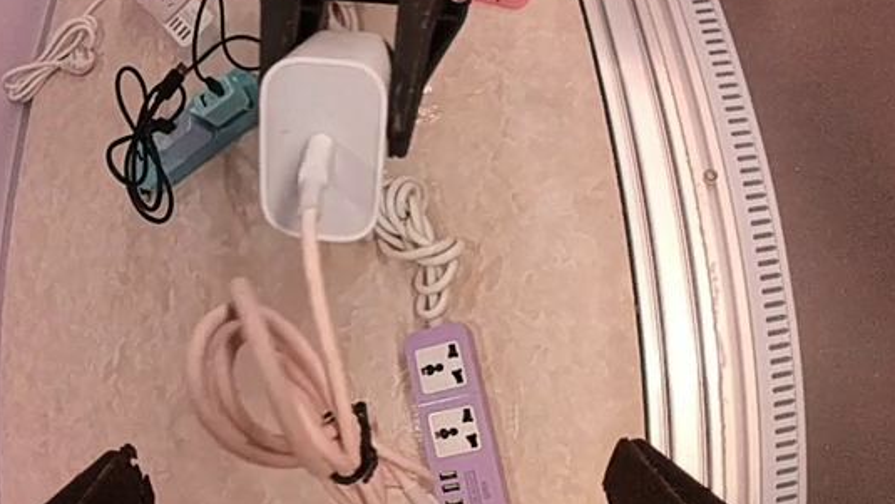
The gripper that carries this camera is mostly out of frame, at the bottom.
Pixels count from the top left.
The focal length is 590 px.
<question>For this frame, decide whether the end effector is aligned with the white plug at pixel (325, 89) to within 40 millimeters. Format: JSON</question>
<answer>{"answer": false}</answer>
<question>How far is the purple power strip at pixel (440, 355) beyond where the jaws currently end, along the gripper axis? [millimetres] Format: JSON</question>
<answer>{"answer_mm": 265}</answer>
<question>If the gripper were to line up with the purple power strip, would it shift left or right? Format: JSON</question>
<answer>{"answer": "right"}</answer>
